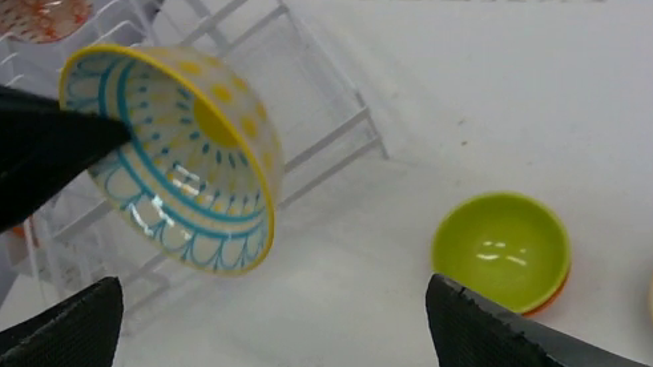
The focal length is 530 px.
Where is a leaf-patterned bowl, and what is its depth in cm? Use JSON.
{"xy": [193, 182], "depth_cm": 28.2}
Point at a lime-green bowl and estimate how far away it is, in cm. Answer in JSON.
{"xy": [500, 245], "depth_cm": 47.6}
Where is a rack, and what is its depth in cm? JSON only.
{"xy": [75, 242], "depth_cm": 70.4}
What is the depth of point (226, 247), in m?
0.265
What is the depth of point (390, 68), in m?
0.646
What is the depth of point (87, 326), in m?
0.124
